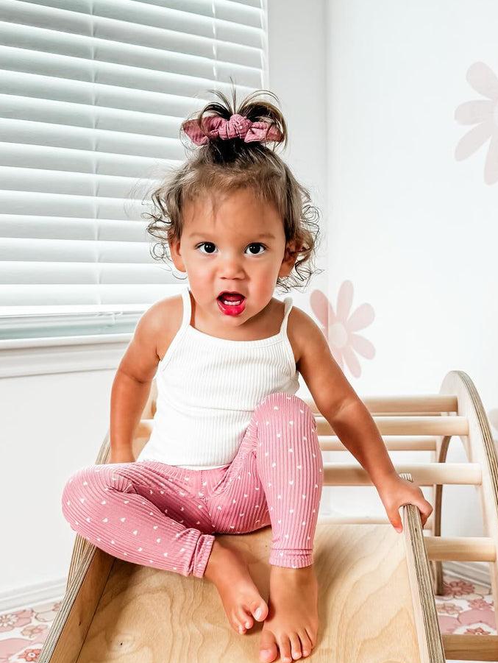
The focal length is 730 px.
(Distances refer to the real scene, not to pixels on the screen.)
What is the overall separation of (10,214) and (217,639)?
47.2 inches

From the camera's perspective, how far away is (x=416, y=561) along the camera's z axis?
2.79 feet

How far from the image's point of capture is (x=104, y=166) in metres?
1.87

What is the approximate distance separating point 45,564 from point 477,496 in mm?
1089

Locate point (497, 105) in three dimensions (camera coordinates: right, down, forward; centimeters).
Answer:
(58, -52, 173)

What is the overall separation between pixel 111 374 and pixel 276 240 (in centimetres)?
96

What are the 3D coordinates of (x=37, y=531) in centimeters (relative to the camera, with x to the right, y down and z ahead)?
(-52, 49, 178)

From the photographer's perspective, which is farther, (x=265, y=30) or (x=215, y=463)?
(x=265, y=30)

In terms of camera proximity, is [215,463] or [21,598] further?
[21,598]

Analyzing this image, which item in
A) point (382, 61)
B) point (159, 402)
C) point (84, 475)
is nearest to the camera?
point (84, 475)

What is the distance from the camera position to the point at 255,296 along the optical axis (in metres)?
1.04

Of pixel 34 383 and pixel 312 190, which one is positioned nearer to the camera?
pixel 34 383

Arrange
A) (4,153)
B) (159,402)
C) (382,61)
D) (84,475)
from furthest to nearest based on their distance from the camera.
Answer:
(382,61), (4,153), (159,402), (84,475)

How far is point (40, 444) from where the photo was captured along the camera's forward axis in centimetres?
178

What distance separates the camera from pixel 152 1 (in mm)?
1929

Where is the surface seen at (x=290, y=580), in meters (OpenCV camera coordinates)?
(0.05, 0.30, 0.88)

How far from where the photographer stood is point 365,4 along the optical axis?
6.82ft

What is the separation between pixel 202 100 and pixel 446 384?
1.12 metres

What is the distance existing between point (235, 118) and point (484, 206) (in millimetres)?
926

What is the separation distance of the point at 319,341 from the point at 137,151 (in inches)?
39.1

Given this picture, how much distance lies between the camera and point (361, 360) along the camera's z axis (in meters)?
2.16

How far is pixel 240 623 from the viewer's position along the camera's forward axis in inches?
33.3

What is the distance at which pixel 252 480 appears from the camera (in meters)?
1.01
